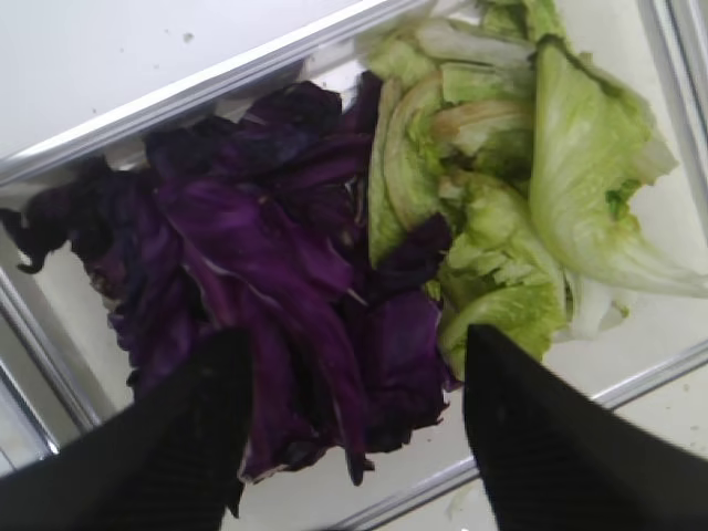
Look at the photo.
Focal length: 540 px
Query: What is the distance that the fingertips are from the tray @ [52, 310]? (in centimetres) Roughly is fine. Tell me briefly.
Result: The distance from the fingertips to the tray @ [52, 310] is 12 cm.
